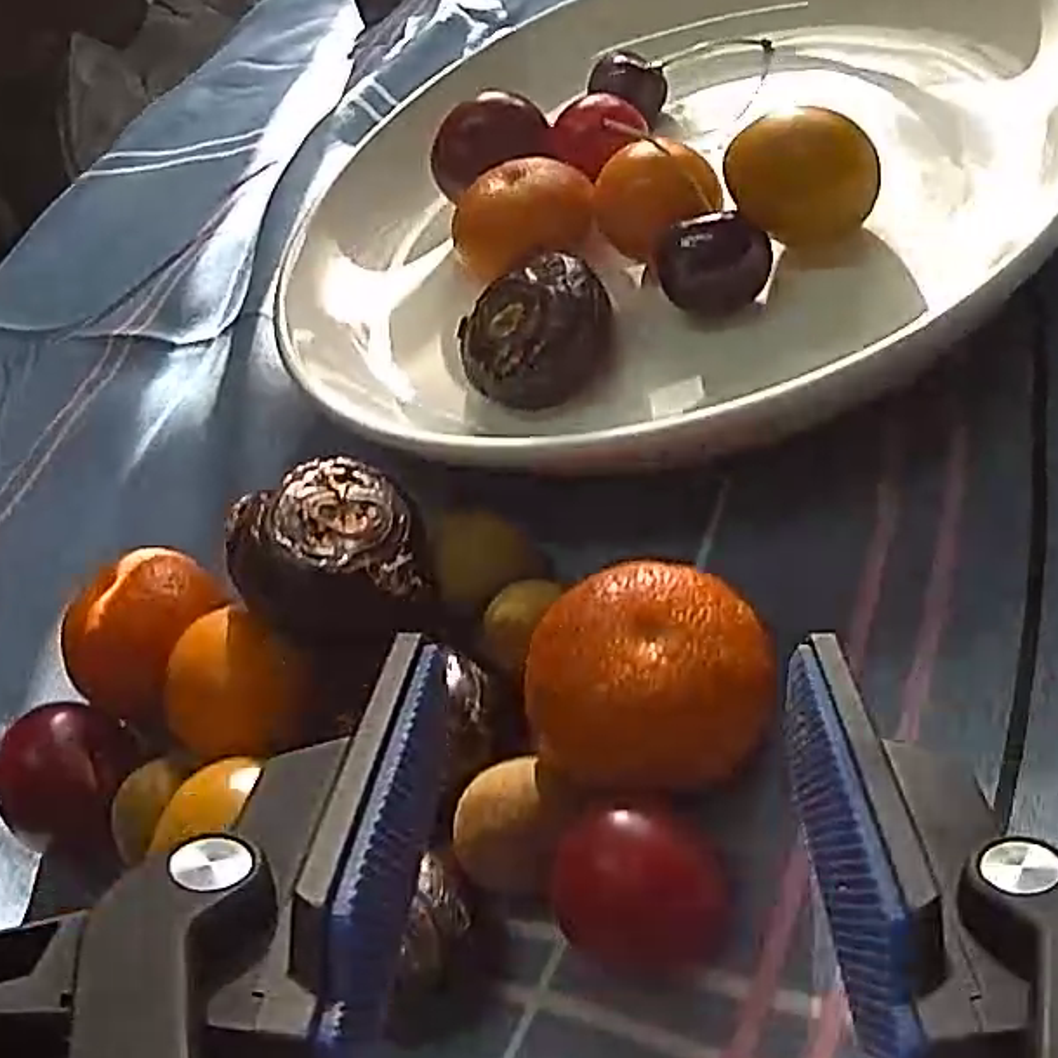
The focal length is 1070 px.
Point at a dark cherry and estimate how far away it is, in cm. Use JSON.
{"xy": [714, 259], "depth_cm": 26.8}
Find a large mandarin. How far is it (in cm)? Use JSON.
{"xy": [650, 676], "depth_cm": 17.5}
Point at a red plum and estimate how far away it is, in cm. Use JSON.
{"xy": [641, 890], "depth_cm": 15.6}
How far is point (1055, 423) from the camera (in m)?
0.221
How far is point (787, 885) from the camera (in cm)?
16.8
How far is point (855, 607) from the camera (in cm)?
20.7
